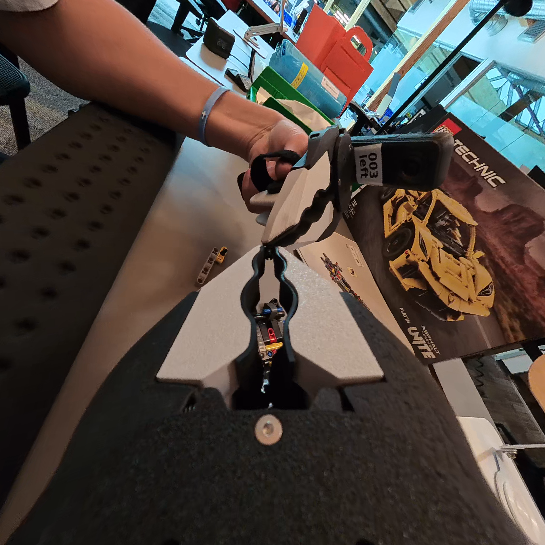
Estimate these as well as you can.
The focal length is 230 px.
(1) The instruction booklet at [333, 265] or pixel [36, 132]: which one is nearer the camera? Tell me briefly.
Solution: The instruction booklet at [333, 265], it seems.
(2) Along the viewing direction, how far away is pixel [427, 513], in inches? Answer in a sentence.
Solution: It's roughly 1.5 inches from the lens.
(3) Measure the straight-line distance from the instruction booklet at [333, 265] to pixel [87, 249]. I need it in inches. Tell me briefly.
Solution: Roughly 13.5 inches.
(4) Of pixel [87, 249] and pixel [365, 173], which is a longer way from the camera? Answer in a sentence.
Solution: Pixel [365, 173] sits farther back.
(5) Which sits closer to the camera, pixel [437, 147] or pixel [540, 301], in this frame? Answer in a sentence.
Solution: That's pixel [437, 147].
